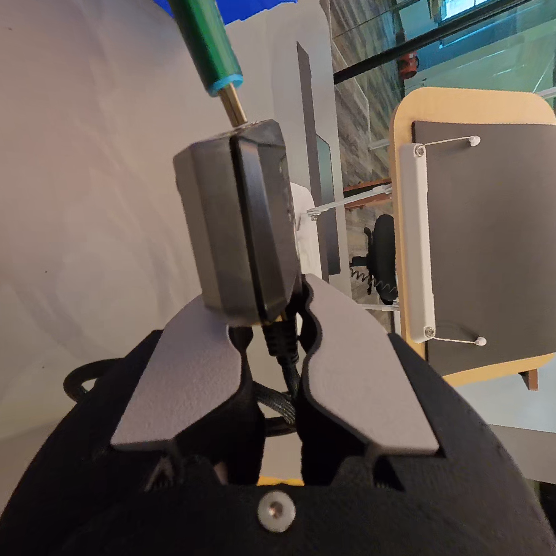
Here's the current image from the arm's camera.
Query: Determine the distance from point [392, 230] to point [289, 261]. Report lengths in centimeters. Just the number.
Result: 206.1
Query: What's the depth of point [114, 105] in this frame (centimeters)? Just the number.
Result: 22.9
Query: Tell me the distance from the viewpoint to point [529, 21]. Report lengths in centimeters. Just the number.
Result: 468.9
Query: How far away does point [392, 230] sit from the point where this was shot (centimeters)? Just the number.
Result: 198.6
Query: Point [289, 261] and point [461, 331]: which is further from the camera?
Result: point [461, 331]
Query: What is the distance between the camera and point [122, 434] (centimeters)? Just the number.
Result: 6.1
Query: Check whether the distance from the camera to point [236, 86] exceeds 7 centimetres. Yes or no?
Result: Yes.
